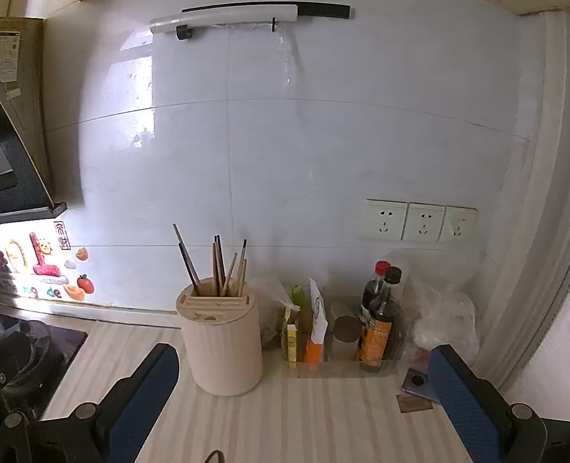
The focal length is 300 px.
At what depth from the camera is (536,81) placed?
36.1 centimetres

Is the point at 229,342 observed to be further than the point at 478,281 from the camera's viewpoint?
No

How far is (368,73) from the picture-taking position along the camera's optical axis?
424 mm

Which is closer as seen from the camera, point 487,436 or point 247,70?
point 487,436

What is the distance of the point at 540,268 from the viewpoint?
427 millimetres

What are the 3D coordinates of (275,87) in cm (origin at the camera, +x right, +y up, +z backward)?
(-1.9, 22.9, -44.2)

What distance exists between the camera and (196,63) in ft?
1.39

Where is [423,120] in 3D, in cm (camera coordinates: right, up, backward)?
(22.7, 19.3, -45.1)

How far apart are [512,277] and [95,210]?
2.798ft

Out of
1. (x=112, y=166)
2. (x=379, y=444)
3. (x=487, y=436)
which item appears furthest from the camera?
(x=112, y=166)

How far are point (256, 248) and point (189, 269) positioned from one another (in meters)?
0.14

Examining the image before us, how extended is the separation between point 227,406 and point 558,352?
2.193ft

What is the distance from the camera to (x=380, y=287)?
1.720 ft

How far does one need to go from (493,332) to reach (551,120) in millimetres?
451

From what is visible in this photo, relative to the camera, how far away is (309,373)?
523mm

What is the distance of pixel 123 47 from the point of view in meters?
0.40

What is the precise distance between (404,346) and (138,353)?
0.56 meters

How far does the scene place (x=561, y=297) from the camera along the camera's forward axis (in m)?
0.39

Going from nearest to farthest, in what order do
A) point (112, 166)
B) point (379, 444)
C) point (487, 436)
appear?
1. point (487, 436)
2. point (379, 444)
3. point (112, 166)

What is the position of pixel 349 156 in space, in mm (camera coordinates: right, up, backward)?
(106, 127, -488)

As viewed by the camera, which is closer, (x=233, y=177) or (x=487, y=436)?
(x=487, y=436)

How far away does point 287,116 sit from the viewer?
18.25 inches

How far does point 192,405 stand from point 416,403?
0.41m
